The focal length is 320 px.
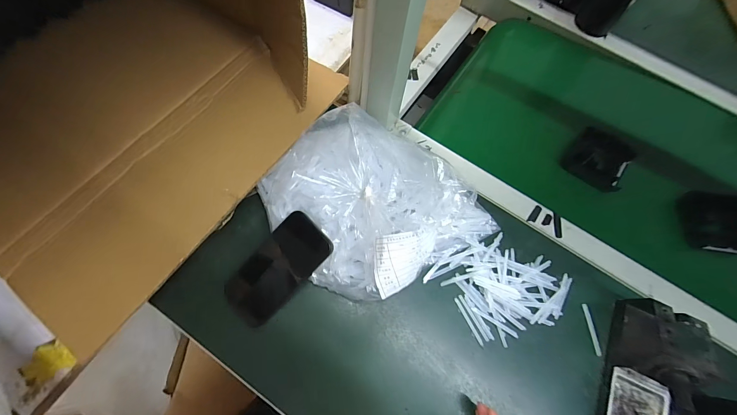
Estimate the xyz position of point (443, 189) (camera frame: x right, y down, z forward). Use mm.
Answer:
(106, -26, 449)

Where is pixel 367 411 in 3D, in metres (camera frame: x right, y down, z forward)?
(-0.002, 0.251, 0.391)

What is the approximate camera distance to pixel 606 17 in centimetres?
59.9

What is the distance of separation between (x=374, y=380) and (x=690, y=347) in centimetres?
35.9

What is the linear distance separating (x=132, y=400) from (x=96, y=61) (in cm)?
70.4

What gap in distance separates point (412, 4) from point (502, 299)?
1.198 feet

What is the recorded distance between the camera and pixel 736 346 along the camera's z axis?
0.483 metres

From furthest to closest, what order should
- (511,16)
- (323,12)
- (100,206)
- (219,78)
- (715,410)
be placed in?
(511,16) > (323,12) > (219,78) > (100,206) > (715,410)

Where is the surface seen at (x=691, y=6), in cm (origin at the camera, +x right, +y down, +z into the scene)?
(66.8, -41.4, 65.6)

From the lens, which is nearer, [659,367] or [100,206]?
[659,367]

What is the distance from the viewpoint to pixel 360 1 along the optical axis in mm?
364

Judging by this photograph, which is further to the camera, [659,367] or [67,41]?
[67,41]

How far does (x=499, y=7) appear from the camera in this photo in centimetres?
68.4

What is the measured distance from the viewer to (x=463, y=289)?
0.436m

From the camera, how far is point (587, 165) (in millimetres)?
496

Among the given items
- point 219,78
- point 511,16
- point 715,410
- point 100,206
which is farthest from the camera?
point 511,16

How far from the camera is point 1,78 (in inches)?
19.89

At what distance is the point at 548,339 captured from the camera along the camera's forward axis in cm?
42.2

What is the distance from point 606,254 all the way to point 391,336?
1.138 feet

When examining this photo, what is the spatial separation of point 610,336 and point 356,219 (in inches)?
14.51

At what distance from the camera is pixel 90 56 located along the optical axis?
0.573 meters

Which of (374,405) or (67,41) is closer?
(374,405)

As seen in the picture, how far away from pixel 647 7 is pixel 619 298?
63.5 centimetres
